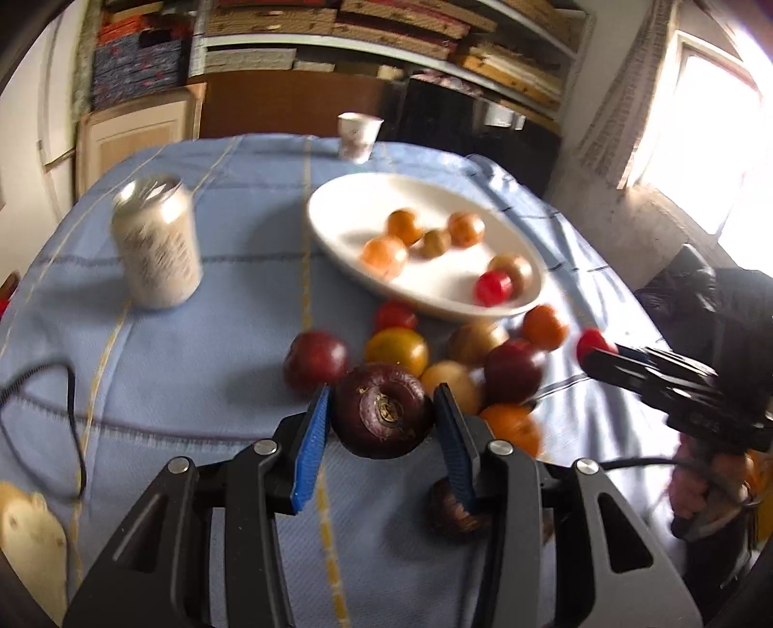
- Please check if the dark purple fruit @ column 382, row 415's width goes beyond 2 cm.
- Yep
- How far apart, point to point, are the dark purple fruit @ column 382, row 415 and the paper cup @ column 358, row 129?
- Looks like 48.2 cm.
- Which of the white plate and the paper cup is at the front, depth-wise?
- The white plate is closest.
